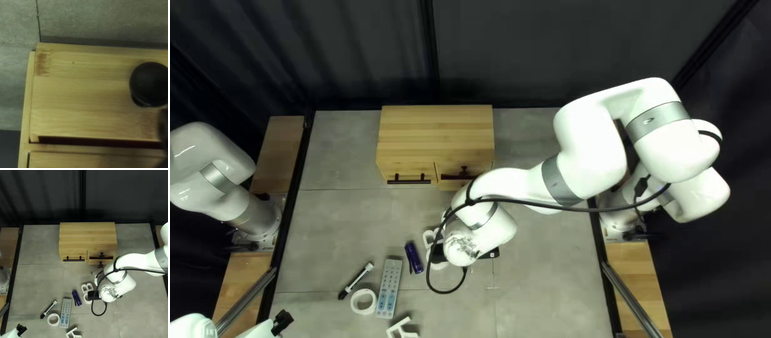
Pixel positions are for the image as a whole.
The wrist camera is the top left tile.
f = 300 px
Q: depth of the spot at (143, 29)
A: Around 8.8 inches
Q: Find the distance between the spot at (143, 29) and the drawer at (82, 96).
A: Around 2.6 inches
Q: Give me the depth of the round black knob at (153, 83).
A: Around 8.1 inches
